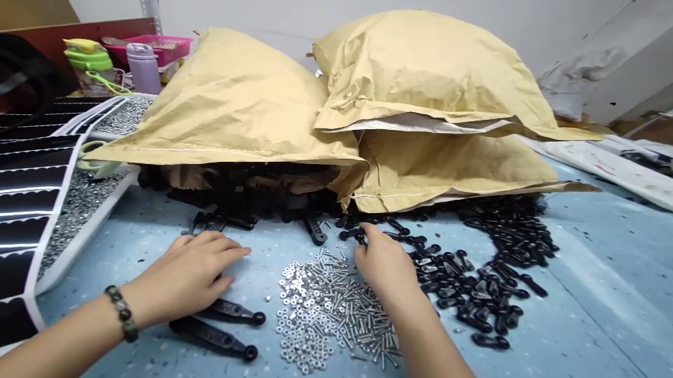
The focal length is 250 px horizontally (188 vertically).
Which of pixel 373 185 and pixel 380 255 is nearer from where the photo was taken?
pixel 380 255

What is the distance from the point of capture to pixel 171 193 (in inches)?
15.67

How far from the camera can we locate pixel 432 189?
535 mm

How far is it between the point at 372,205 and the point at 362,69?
0.331 m

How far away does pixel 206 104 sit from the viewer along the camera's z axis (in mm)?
325

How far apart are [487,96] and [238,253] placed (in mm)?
560

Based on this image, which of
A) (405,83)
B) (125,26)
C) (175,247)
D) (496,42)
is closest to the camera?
(175,247)

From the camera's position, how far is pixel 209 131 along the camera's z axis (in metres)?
0.321

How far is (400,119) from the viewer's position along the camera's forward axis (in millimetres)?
425

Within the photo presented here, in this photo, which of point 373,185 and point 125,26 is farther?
point 125,26

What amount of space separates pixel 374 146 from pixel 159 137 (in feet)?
1.314

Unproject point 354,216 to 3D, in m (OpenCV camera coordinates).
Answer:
(0.030, 0.064, 0.487)

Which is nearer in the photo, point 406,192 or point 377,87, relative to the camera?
point 377,87

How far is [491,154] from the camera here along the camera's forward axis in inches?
23.85

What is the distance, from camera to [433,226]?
1.814 feet

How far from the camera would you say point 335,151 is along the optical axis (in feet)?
1.248

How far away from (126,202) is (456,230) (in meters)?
0.618

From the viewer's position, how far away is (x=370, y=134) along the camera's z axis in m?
0.562

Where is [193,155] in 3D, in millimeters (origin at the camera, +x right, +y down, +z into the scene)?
(-190, -58, 298)

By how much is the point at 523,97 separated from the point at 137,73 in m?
0.937

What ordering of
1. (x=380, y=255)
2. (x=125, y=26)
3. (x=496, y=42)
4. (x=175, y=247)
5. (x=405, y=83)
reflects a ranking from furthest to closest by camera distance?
(x=125, y=26) → (x=496, y=42) → (x=405, y=83) → (x=380, y=255) → (x=175, y=247)

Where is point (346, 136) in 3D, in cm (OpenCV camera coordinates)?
(1.7, -12.9, 44.2)

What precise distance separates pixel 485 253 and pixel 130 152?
63.7 centimetres
